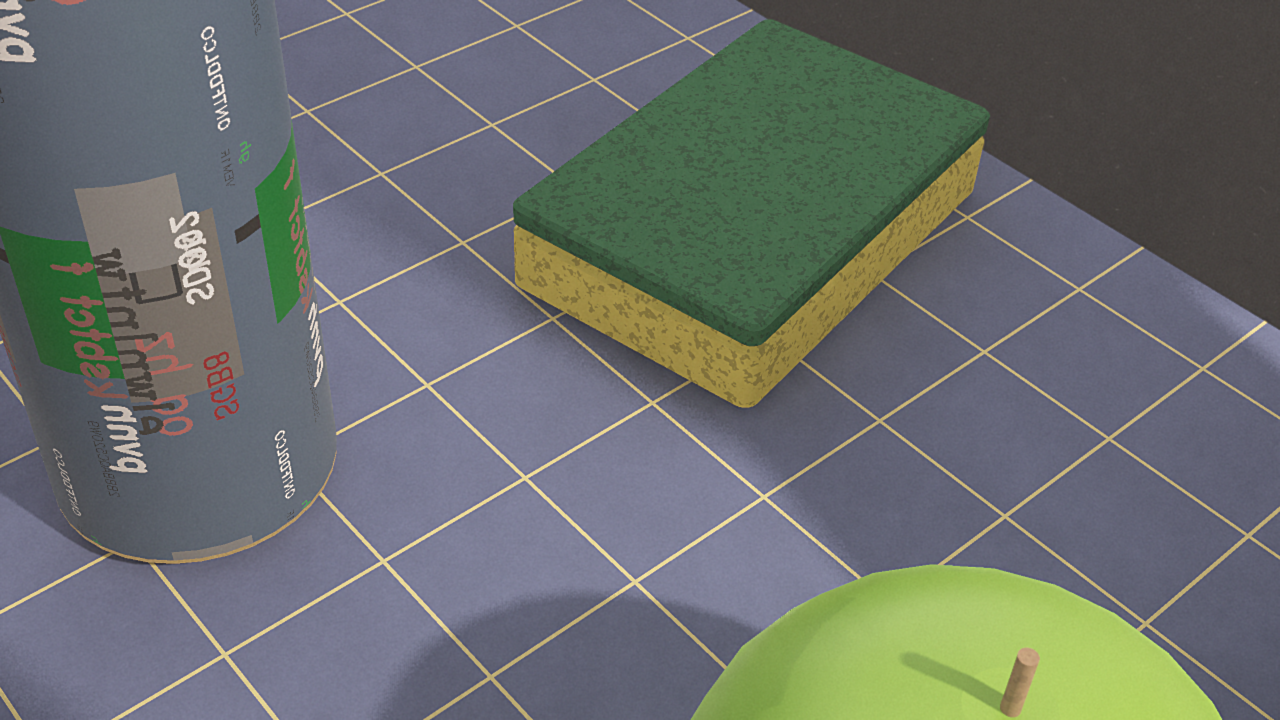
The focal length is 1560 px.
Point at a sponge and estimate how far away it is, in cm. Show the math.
Pixel: (748, 207)
Edges: (654, 98), (857, 304)
Size in pixels = sqrt((857 - 654)^2 + (304 - 98)^2) = 289 px
True size: about 6.7 cm
Depth = focal length * true size / size in pixels = 1560 * 6.7 / 289 = 36.2 cm
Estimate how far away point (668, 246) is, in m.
0.318
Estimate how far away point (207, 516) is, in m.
0.273
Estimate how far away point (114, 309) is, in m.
0.238
